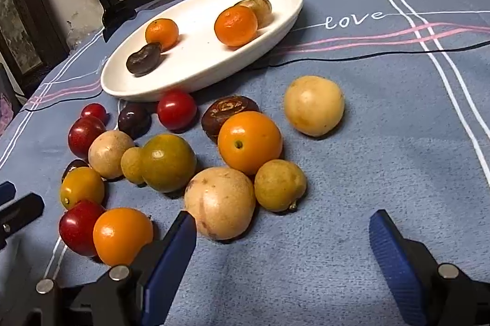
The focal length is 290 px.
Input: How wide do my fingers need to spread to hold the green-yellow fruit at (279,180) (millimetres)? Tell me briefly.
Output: The green-yellow fruit at (279,180) measures 26 millimetres across.
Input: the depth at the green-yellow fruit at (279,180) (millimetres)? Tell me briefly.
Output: The depth of the green-yellow fruit at (279,180) is 143 millimetres.
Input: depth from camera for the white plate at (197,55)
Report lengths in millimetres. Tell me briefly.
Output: The distance from the camera to the white plate at (197,55) is 298 millimetres.
